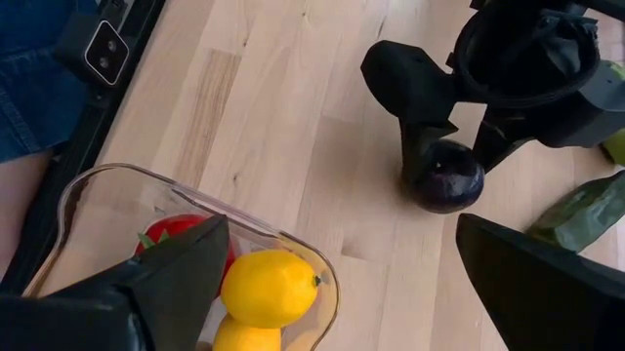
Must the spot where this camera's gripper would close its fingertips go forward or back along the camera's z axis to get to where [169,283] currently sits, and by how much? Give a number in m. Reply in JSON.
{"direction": "back", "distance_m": 0.039}

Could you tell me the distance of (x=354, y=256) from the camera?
297mm

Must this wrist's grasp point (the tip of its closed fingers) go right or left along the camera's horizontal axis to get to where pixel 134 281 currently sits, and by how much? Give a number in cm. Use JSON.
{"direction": "left", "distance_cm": 4.6}

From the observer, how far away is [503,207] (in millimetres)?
329

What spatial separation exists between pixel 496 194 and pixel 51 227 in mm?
421

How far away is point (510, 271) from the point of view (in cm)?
8.2

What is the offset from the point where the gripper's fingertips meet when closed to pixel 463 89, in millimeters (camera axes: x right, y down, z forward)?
(95, -79, 112)

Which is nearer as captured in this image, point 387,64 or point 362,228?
point 387,64

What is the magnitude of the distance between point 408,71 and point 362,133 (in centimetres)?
12.0

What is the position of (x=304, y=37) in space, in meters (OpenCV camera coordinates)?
(-0.009, -0.152, 0.347)

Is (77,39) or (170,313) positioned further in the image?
(77,39)

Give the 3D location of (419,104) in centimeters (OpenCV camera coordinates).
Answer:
(6.9, -4.6, 20.5)

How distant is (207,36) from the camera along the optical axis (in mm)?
333

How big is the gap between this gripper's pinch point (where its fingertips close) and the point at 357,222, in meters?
0.20

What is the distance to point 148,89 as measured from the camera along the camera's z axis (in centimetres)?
31.1

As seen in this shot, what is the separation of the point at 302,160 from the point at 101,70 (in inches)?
7.63

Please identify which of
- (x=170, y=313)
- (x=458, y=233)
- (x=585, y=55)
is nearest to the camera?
(x=170, y=313)

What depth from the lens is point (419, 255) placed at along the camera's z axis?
11.99 inches

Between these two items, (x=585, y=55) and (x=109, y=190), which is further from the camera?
(x=109, y=190)

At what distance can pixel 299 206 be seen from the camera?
302mm

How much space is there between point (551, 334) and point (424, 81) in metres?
0.17

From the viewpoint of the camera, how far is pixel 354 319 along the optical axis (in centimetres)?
28.3

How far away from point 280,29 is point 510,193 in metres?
0.30

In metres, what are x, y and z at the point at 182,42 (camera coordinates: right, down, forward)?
(-0.135, -0.138, 0.327)

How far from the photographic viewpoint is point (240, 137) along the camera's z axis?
31.1cm

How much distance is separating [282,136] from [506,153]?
0.20m

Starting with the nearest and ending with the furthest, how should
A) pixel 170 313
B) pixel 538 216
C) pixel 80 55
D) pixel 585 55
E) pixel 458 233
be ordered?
pixel 170 313 → pixel 458 233 → pixel 585 55 → pixel 80 55 → pixel 538 216
